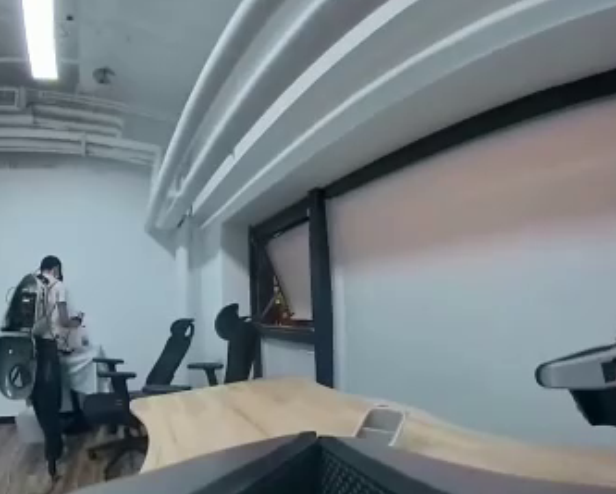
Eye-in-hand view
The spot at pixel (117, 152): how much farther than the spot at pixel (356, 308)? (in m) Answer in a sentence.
From the camera, the spot at pixel (117, 152) is more distant than the spot at pixel (356, 308) by 1.28 m.
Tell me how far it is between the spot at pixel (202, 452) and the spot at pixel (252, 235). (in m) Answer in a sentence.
The direct distance between the spot at pixel (202, 452) and the spot at pixel (252, 235) works out to 2.18 m.
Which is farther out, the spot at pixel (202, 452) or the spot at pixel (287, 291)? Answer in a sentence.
Comparing how far the spot at pixel (202, 452) and the spot at pixel (287, 291) are from the camera, the farther is the spot at pixel (287, 291).
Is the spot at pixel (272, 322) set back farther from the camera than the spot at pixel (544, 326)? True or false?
True
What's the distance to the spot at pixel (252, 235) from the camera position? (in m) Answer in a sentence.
The depth at the spot at pixel (252, 235) is 2.63 m.
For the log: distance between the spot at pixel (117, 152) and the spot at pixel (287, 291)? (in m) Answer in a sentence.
The straight-line distance between the spot at pixel (117, 152) and the spot at pixel (287, 291) is 2.54 m.
